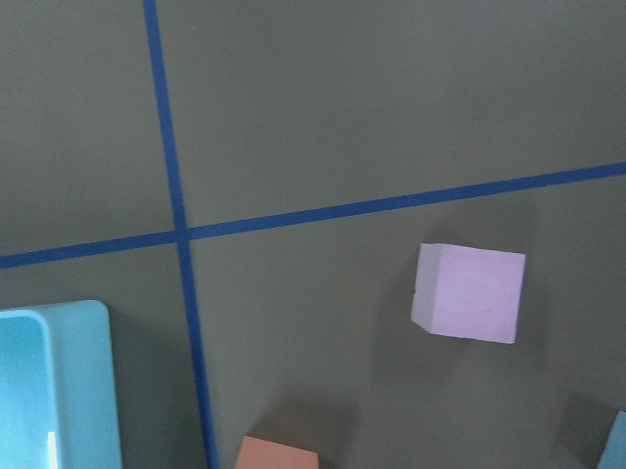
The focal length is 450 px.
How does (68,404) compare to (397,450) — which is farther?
(397,450)

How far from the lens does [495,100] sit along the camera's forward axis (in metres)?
0.38

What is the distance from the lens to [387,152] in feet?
1.22

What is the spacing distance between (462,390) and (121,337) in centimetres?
28.2

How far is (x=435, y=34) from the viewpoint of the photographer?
37.2 centimetres

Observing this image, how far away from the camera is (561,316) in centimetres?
37.9

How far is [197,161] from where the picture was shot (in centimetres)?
36.6

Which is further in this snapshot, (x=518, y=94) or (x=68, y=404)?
(x=518, y=94)

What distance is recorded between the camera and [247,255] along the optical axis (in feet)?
1.21

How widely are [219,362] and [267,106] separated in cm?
21.2

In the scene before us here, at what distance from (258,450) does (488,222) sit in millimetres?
260

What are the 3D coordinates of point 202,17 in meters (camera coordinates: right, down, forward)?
(-0.089, -0.177, 0.366)

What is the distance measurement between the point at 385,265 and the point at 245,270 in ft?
0.38

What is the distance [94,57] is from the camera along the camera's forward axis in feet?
1.19

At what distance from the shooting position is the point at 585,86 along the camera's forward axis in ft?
1.24

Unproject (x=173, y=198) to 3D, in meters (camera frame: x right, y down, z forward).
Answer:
(-0.112, -0.030, 0.365)

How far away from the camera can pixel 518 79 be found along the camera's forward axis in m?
0.38

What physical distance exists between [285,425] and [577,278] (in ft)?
0.89

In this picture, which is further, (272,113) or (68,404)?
(272,113)

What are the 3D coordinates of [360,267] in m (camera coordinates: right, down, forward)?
(0.039, 0.025, 0.372)

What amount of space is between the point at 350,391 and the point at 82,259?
9.51 inches
